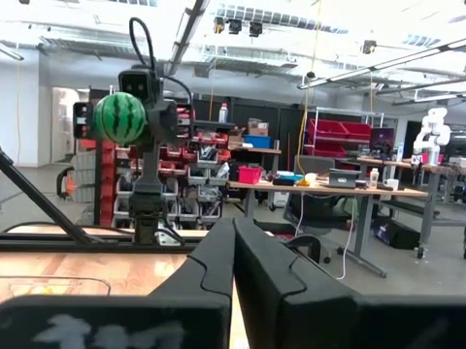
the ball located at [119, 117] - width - 6 cm.
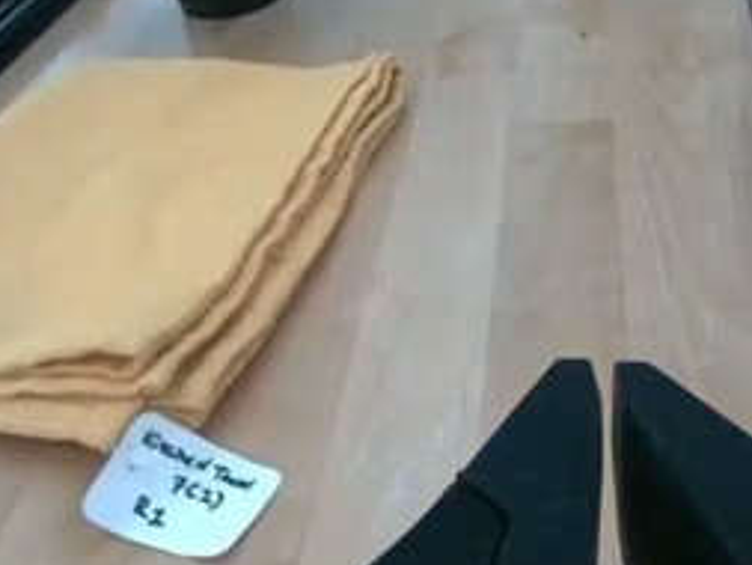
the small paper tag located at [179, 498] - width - 3 cm.
